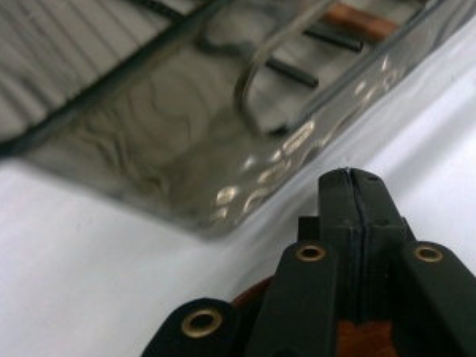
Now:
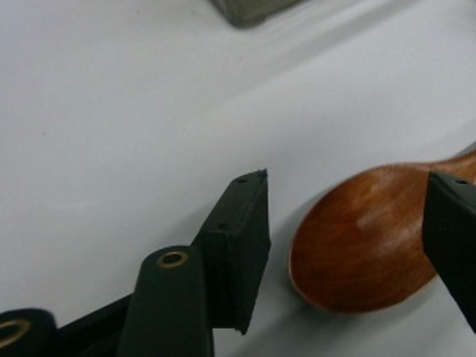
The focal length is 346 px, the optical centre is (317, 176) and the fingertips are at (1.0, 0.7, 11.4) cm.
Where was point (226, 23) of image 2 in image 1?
[194, 240]
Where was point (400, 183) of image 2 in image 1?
out of view
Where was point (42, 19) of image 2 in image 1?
out of view
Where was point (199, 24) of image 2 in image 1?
[164, 250]
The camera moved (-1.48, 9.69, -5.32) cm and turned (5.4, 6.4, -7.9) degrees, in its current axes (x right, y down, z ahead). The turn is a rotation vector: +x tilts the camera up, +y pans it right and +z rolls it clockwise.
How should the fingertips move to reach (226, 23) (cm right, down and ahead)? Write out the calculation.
In image 1: (194, 240)
Lens distortion: small
With the camera's turn undone = (194, 240) rotated by (-5.4, -6.4, 7.9) degrees = (135, 257)
Shift in y = 257 - 23 = 234 px
Pixels from centre = 257 - 176 = 81 px
Depth = (focal length * move down - pixels from centre * move ahead) / shift = (346 * 9.69 - 81 * (-5.32)) / 234 = (3352.74 - (-430.92)) / 234 = 3783.66 / 234 = 16.2 cm
Right of the camera = (x - centre x) * depth / focal length = (226 - 317) * 16.2 / 346 = -4.3 cm
Down from the camera = (y - centre y) * depth / focal length = (23 - 176) * 16.2 / 346 = -7.2 cm
Offset = (right, down, depth) - fingertips = (-4.3, -7.2, 16.2) - (1.0, 0.7, 11.4) = (-5.3, -7.9, 4.8) cm
Would closing now pinch that exact spot? no
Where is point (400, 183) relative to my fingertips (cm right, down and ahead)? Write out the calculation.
In image 1: out of view, so can't triangulate
Estimated depth: about 11.3 cm
Right of the camera = (x - centre x) * depth / focal length = (400 - 317) * 11.3 / 346 = 2.7 cm
Down from the camera = (y - centre y) * depth / focal length = (183 - 176) * 11.3 / 346 = 0.2 cm
Offset = (right, down, depth) - fingertips = (2.7, 0.2, 11.3) - (1.0, 0.7, 11.4) = (1.7, -0.5, -0.1) cm
Would closing now pinch that exact spot? yes
